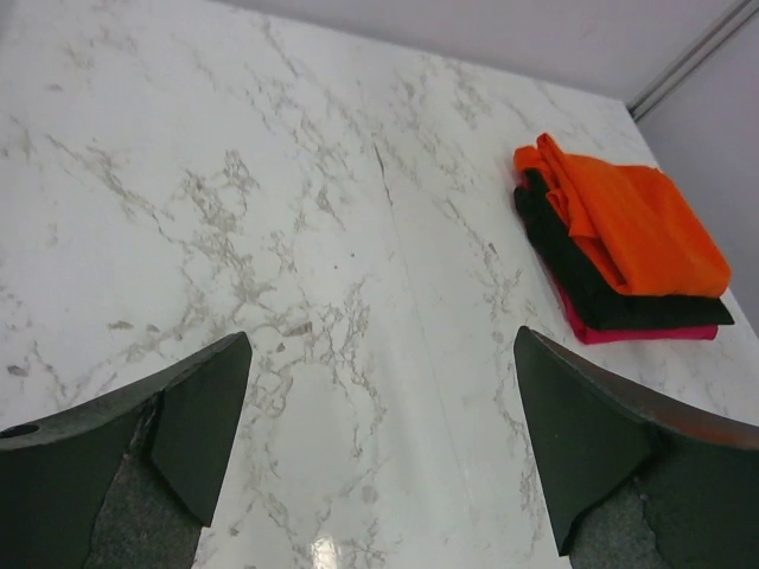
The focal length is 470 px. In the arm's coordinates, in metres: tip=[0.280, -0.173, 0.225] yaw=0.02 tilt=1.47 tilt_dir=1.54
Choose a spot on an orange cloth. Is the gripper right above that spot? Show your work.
Orange cloth: pixel (625, 213)
Going straight down, the gripper lands at: (264, 472)
Gap right in the picture ≈ 0.335 m
Gap up in the picture ≈ 0.272 m
Picture right, in the arm's axes = (cos(yaw), sin(yaw)) = (cos(0.02), sin(0.02)) = (1.000, 0.020)
Picture up, in the arm's axes = (-sin(yaw), cos(yaw)) = (-0.020, 1.000)
Move = gap right * picture right + gap up * picture up = 0.335 * (1.000, 0.020) + 0.272 * (-0.020, 1.000) = (0.330, 0.279) m
New position = tip + move = (0.280, -0.173) + (0.330, 0.279) = (0.610, 0.106) m
Length of the move = sqrt(0.330^2 + 0.279^2) = 0.432 m
Lined up (within 0.02 m)? 0.432 >= 0.02, so no
